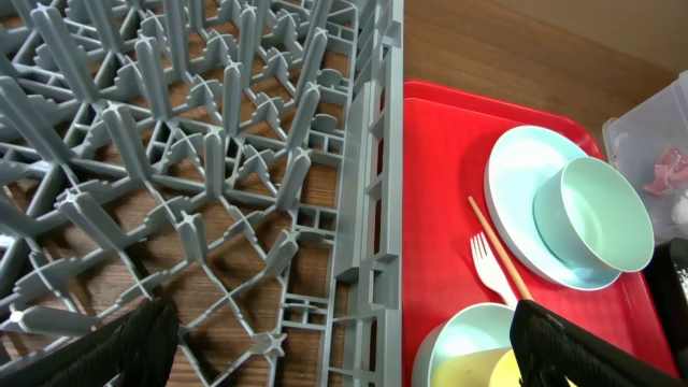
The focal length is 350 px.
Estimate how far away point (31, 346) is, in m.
0.204
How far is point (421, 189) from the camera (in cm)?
33.8
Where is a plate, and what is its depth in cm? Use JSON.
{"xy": [533, 151], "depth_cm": 40.1}
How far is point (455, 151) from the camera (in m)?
0.372
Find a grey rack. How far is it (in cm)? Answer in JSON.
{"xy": [70, 36], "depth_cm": 21.0}
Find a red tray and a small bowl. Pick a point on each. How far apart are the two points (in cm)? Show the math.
Red tray: at (457, 122), depth ≈ 38.9 cm
Small bowl: at (593, 224), depth ≈ 38.9 cm
Gap across the image ≈ 19.3 cm
Depth gap = 38.9 − 38.9 = 0.0 cm
Distance = √(gap across the image² + depth gap²) = √(19.3² + 0.0²) = 19.3 cm
